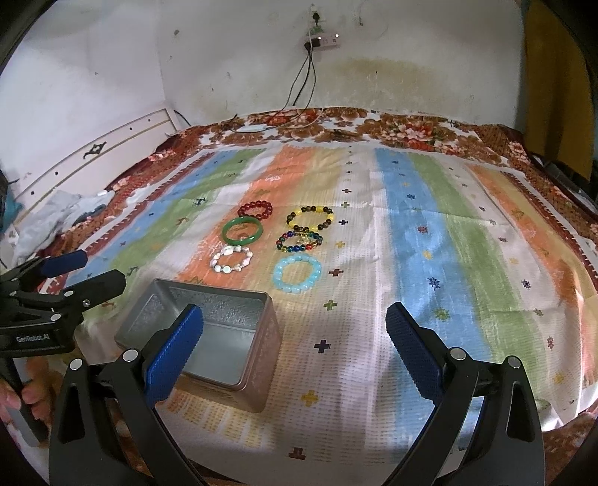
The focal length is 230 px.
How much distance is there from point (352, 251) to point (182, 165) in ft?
2.505

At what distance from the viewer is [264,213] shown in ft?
1.436

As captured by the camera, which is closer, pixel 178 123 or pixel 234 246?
pixel 234 246

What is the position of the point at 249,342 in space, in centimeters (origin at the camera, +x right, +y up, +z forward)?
(-5.2, -10.4, 22.5)

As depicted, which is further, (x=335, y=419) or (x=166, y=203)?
(x=166, y=203)

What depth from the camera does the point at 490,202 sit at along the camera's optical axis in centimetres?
41.5

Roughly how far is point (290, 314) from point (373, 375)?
0.383ft

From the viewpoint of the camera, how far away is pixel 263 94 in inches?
39.49

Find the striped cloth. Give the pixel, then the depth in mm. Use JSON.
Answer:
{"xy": [430, 232], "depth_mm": 350}

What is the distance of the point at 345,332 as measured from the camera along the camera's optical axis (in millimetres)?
224

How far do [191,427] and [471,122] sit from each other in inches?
56.16

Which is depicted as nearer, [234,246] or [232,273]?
[232,273]

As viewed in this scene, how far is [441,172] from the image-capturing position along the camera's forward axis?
54.5cm

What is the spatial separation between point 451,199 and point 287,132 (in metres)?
0.717

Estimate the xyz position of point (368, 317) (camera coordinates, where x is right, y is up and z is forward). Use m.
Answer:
(0.077, -0.079, 0.236)

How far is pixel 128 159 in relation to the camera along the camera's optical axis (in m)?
0.853

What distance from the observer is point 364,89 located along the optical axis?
2.904ft

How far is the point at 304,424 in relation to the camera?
0.500 feet
